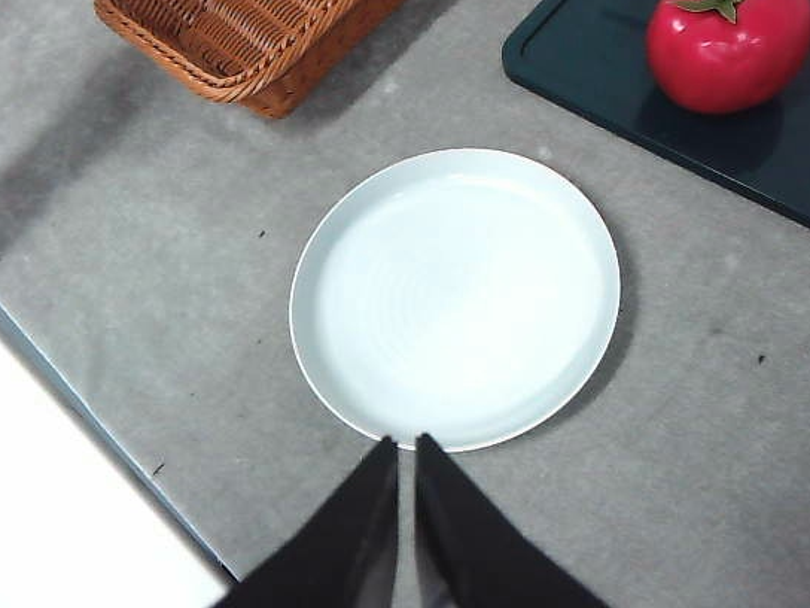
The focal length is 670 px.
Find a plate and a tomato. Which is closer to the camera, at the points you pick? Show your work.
Plate: pixel (456, 297), depth ≈ 38.7 cm
Tomato: pixel (730, 33), depth ≈ 34.4 cm
Compare the depths: 34.4 < 38.7
Closer: tomato
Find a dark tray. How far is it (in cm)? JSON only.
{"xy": [794, 152], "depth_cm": 37.3}
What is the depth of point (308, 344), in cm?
38.6
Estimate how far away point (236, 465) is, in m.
0.381
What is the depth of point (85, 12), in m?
0.601
